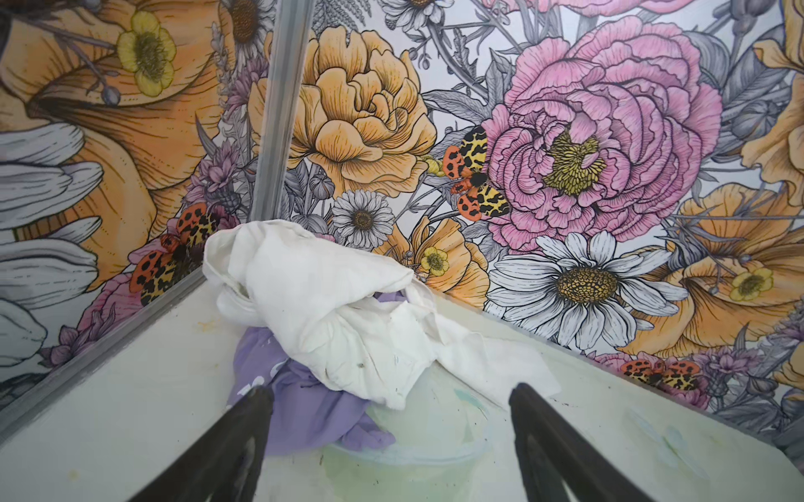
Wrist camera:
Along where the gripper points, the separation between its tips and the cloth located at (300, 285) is 15.2 cm.
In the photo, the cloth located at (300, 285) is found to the left of the gripper.
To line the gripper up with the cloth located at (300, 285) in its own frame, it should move 8.1 cm left and 6.0 cm down.
